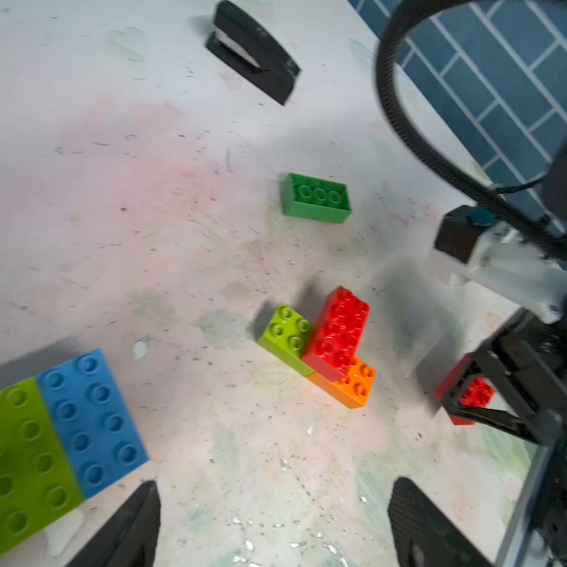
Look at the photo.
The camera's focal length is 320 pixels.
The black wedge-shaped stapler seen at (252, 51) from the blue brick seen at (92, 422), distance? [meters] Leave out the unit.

0.34

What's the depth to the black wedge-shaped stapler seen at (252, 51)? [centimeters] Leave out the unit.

32

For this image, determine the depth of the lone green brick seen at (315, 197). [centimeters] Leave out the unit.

30

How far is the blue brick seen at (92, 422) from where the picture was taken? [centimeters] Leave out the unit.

16

